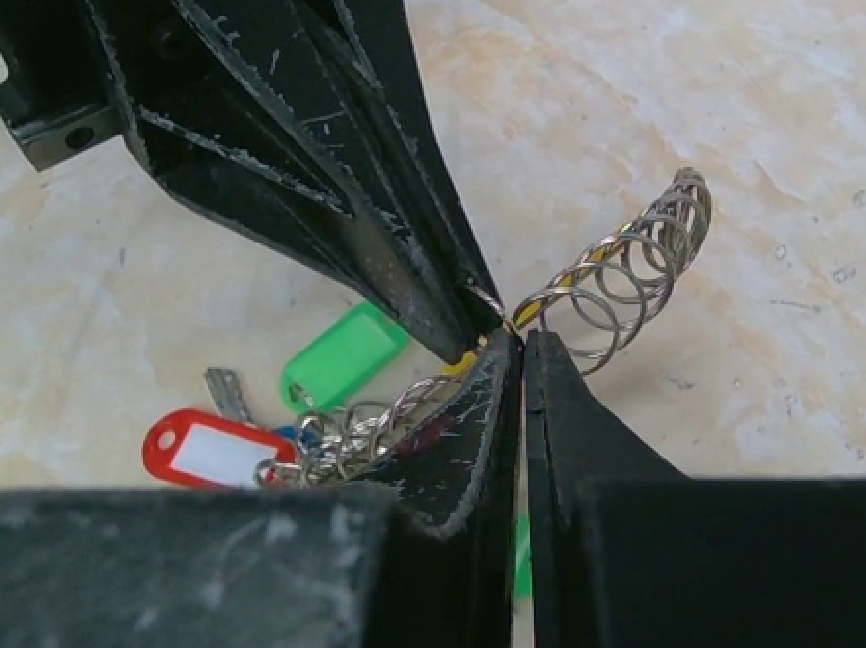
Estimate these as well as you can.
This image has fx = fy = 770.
Prompt: As the wrist camera sees it, which direction, left or right, brings the gripper toward contact with the green-tagged key at column 338, row 364?
Options: right | left
Response: left

Prompt: Which direction in the camera image, right or left, would you advise sending the gripper so it ends up farther from the green-tagged key at column 338, row 364?
Options: right | left
Response: right

